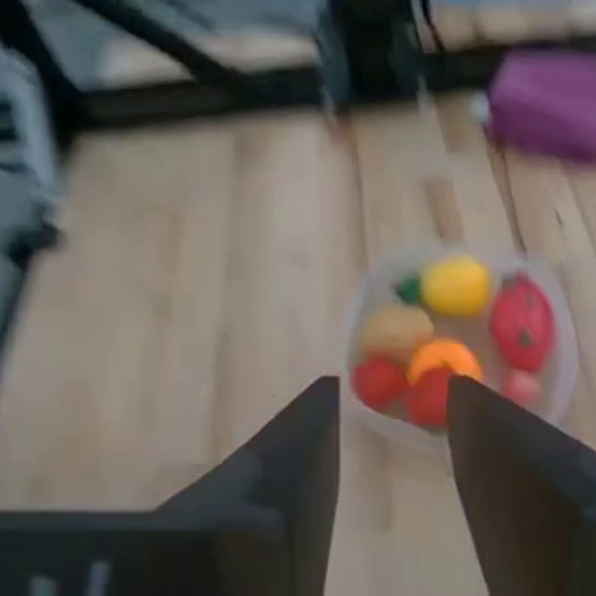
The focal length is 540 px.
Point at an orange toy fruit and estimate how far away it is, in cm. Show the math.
Pixel: (444, 353)
Endpoints: (410, 362), (476, 358)
Span in pixels = sqrt((476 - 410)**2 + (362 - 358)**2) = 66 px
Actual span ~ 4.7 cm
Depth = focal length * actual span / span in pixels = 540 * 4.7 / 66 = 38.5 cm
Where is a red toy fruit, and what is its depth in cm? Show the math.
Pixel: (522, 313)
Endpoints: (522, 273), (522, 368)
Span in pixels = 368 - 273 = 95 px
Actual span ~ 7.3 cm
Depth = focal length * actual span / span in pixels = 540 * 7.3 / 95 = 41.5 cm
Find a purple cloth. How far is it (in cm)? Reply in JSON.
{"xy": [555, 88], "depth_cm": 56.0}
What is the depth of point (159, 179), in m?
0.59
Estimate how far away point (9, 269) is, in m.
0.54
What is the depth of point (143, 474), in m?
0.41
